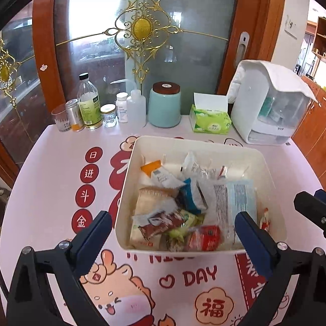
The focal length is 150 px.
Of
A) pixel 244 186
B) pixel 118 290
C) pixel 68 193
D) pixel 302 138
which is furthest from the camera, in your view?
pixel 302 138

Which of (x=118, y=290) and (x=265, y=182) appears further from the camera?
(x=265, y=182)

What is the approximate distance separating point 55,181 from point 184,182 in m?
0.341

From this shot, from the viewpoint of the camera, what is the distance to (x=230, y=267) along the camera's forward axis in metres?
0.237

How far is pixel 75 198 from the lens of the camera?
324mm

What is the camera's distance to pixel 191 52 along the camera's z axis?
41.8 cm

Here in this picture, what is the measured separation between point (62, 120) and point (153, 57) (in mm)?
382

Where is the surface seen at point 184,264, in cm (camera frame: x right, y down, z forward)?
(3.9, 19.3, 24.5)

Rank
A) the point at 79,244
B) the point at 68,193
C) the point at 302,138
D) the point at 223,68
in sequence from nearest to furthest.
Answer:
the point at 79,244, the point at 68,193, the point at 223,68, the point at 302,138

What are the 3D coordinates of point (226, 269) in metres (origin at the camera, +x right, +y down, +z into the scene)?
(0.125, 0.211, 0.236)

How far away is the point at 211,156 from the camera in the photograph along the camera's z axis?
0.367 meters

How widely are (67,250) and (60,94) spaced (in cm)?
58.8

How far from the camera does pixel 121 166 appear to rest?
39.5cm

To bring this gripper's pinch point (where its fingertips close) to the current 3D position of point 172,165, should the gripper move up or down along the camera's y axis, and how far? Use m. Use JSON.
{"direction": "up", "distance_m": 0.035}

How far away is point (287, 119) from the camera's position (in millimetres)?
394

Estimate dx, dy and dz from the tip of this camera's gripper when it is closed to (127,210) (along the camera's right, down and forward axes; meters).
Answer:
(-0.071, 0.043, 0.131)

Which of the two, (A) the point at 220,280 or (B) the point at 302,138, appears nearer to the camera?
(A) the point at 220,280

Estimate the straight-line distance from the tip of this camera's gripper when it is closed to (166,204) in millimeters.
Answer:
152

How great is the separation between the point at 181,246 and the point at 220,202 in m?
0.103

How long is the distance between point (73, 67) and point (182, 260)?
2.113 feet

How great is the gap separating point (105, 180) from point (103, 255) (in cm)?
18.1

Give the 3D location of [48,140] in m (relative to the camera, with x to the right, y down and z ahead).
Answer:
(-0.431, -0.090, 0.456)

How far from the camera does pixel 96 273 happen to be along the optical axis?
21.9cm

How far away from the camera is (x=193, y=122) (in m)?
0.498

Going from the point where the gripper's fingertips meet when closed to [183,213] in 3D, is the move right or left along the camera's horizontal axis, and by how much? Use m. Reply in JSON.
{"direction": "right", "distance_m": 0.031}

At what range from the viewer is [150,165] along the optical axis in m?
0.379

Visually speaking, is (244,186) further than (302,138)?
No
